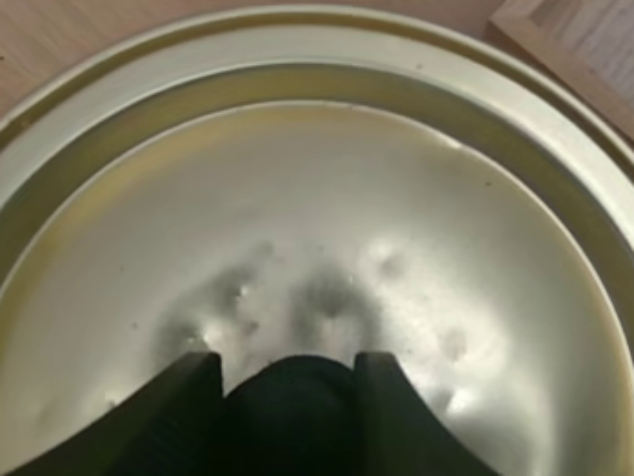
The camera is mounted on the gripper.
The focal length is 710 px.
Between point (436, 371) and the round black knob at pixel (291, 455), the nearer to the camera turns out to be the round black knob at pixel (291, 455).
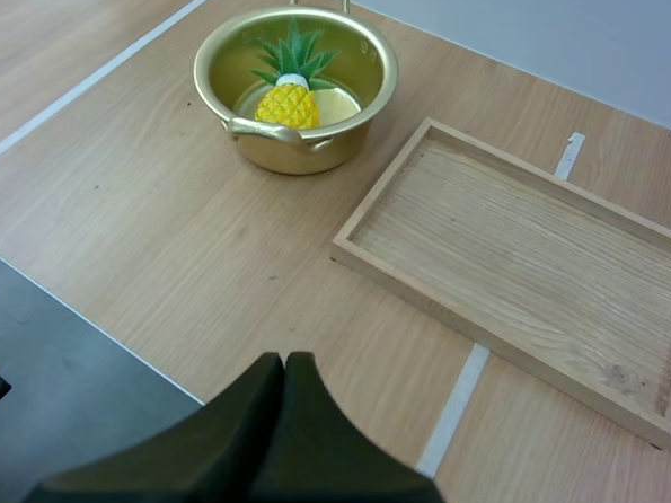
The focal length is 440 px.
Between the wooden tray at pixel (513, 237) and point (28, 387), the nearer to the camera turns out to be the wooden tray at pixel (513, 237).
